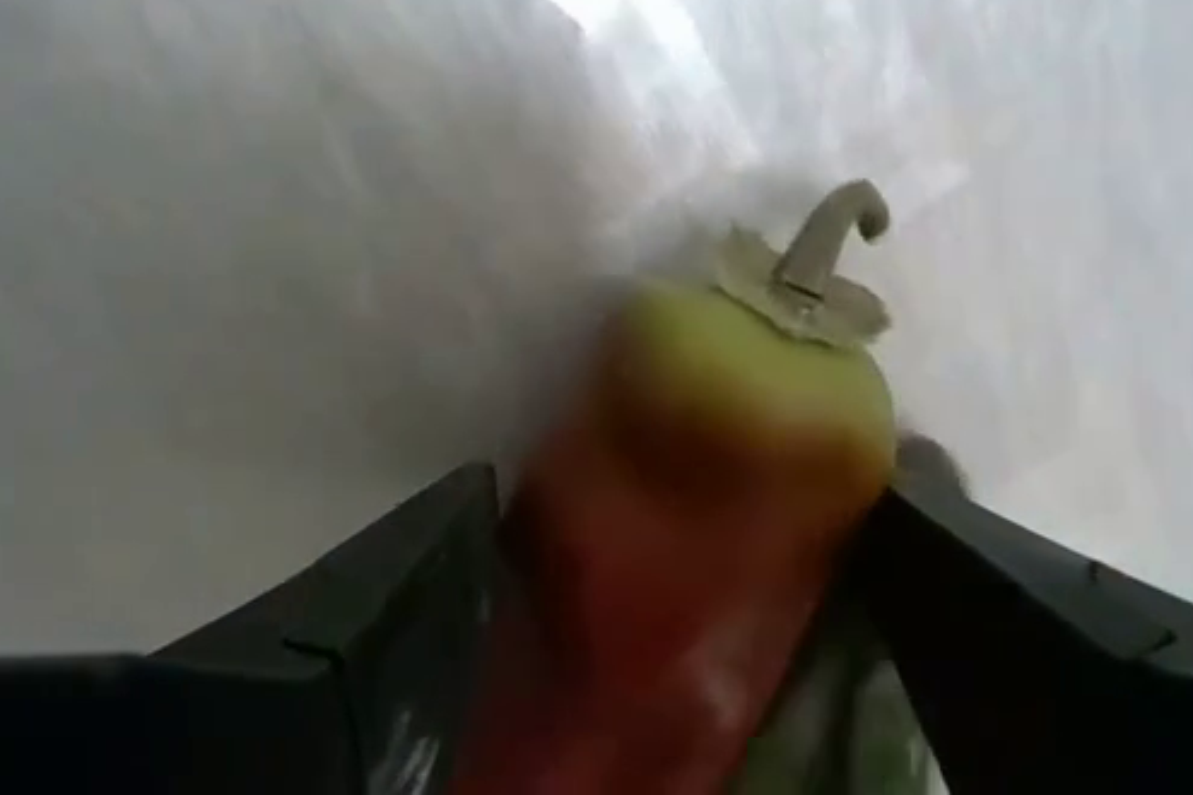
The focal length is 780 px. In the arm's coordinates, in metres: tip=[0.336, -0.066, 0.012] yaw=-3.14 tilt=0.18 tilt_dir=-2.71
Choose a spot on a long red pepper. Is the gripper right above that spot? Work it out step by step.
Long red pepper: at (702, 483)
Spot straight below the gripper: (677, 498)
Gap right in the picture ~ -0.002 m
Gap up in the picture ~ 0.012 m
Picture right, in the arm's axes = (cos(yaw), sin(yaw)) = (cos(-3.14), sin(-3.14)) = (-1.000, -0.002)
Picture up, in the arm's axes = (-sin(yaw), cos(yaw)) = (0.002, -1.000)
Move = gap right * picture right + gap up * picture up = -0.002 * (-1.000, -0.002) + 0.012 * (0.002, -1.000) = (0.002, -0.012) m
Target = tip + move = (0.336, -0.066) + (0.002, -0.012) = (0.338, -0.078) m
Distance to move = sqrt(0.002**2 + (-0.012)**2) = 0.012 m
Lined up (within 0.02 m)? 0.012 < 0.02, so yes
